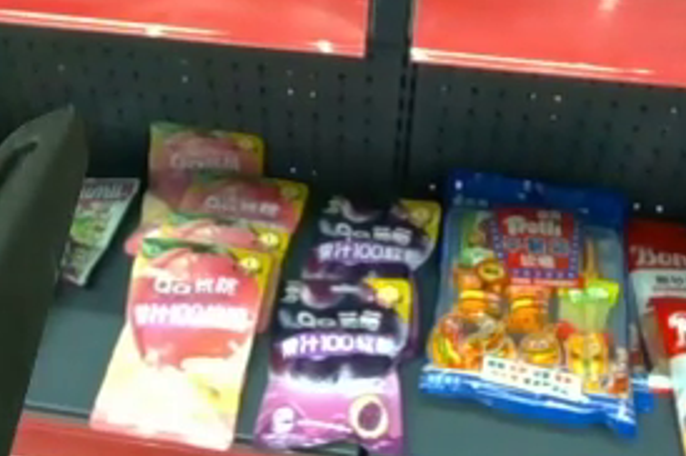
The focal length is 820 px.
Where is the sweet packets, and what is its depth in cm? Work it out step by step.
Pixel: (349, 326)
Endpoints: (277, 310), (415, 333)
Span in pixels = √((415 − 277)² + (333 − 310)²) = 140 px
Actual span ≈ 11.4 cm
Distance from the camera = focal length × actual span / span in pixels = 820 × 11.4 / 140 = 66.8 cm
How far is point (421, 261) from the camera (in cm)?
70.2
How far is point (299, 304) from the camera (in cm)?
68.0
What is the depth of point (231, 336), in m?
0.64
